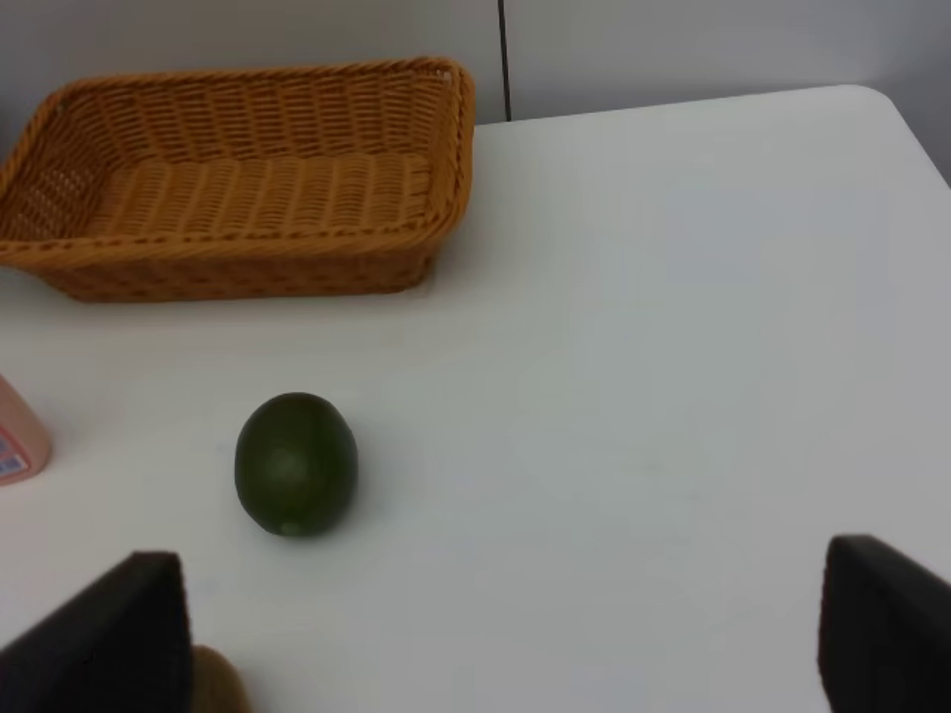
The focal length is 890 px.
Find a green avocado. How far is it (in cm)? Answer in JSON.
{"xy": [297, 462], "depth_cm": 40.9}
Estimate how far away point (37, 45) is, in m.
0.634
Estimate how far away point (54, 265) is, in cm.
49.6
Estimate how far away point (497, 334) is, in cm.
51.9
